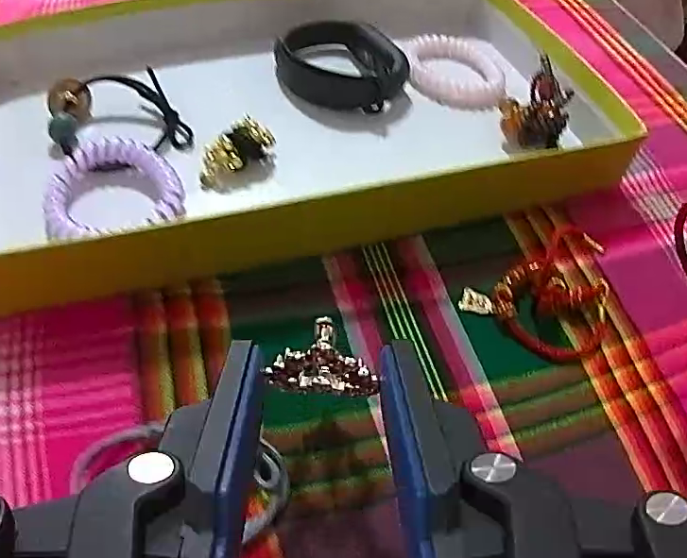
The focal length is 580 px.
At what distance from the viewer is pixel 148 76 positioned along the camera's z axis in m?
0.25

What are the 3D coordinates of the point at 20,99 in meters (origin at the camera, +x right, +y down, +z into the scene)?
(-0.156, -0.083, 0.239)

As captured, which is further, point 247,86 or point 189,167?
point 247,86

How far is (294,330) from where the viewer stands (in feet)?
0.61

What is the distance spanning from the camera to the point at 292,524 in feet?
0.49

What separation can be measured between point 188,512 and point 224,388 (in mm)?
29

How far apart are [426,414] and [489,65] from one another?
0.23 meters

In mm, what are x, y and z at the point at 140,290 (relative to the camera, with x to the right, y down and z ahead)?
(-68, 5, 187)

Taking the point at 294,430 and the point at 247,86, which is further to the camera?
the point at 247,86

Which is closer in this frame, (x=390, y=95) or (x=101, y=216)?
(x=101, y=216)

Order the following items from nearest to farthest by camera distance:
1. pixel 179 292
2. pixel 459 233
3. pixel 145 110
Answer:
pixel 179 292
pixel 459 233
pixel 145 110

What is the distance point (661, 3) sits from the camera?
825 mm

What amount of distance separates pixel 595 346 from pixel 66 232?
0.19 meters

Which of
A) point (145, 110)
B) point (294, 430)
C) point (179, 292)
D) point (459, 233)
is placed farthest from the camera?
point (145, 110)

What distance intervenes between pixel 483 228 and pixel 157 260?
0.401 ft

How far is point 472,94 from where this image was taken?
10.30 inches

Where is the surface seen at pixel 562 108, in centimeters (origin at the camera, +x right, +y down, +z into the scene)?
(11.0, -8.3, 26.7)

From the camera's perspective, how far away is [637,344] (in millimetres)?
196

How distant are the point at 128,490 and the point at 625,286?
197mm

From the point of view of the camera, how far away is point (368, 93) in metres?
0.24

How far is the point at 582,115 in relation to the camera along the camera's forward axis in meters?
0.26

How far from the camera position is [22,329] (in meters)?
0.17

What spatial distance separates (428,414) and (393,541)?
2.87 inches
